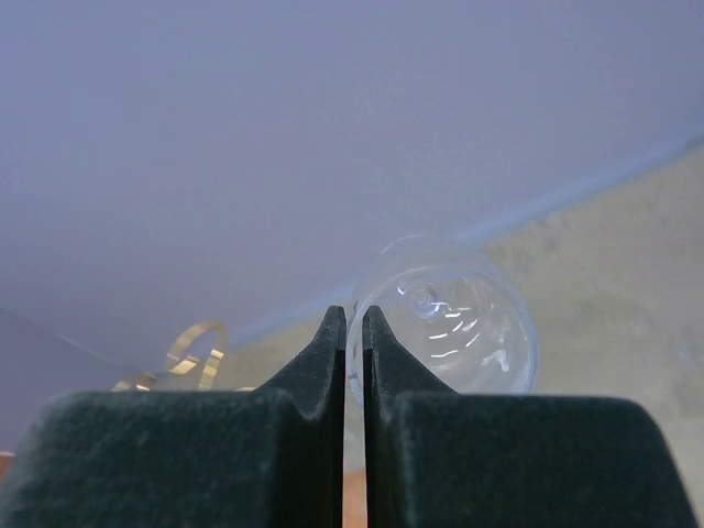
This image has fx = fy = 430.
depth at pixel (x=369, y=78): 51.7 centimeters.
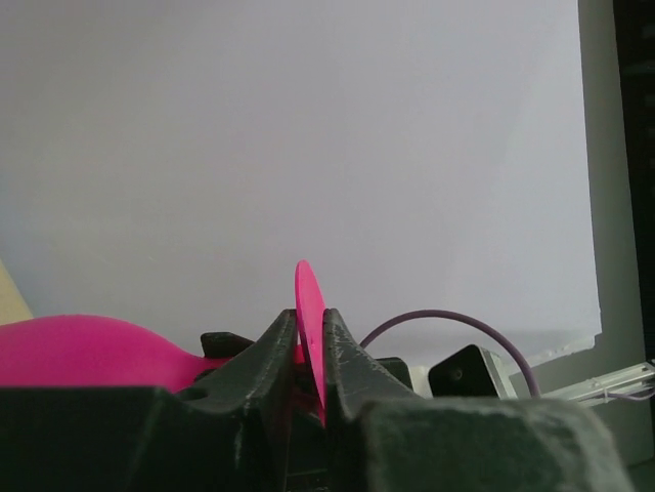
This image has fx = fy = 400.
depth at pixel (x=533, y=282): 73.9 centimeters.
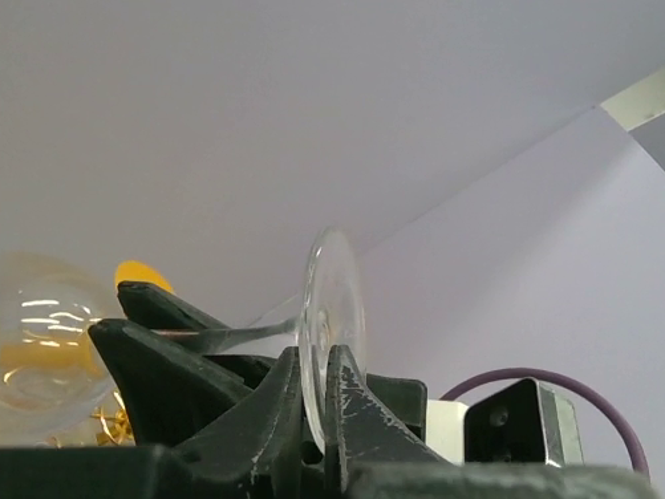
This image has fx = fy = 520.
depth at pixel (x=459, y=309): 91.6 centimeters.
